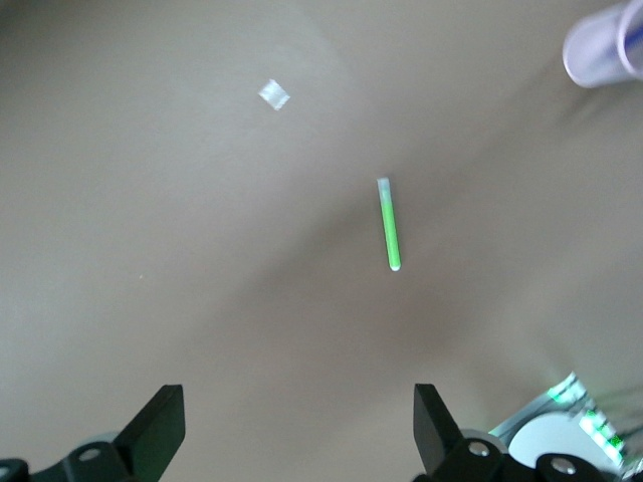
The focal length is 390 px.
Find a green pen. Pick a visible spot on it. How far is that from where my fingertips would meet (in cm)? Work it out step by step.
Where the fingertips would meet: pixel (300, 392), depth ~ 16.4 cm
Green pen: pixel (383, 183), depth ~ 52.4 cm
Forward = object depth - fingertip depth = 52.4 - 16.4 = 36.0 cm
Right of the fingertips ~ 8.9 cm
Down from the fingertips ~ -14.6 cm
Straight-line distance = sqrt(forward**2 + right**2 + down**2) = sqrt(36.0**2 + 8.9**2 + (-14.6)**2) = 39.9 cm
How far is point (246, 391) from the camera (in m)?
0.603
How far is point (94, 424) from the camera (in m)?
0.594
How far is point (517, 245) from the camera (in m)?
0.574
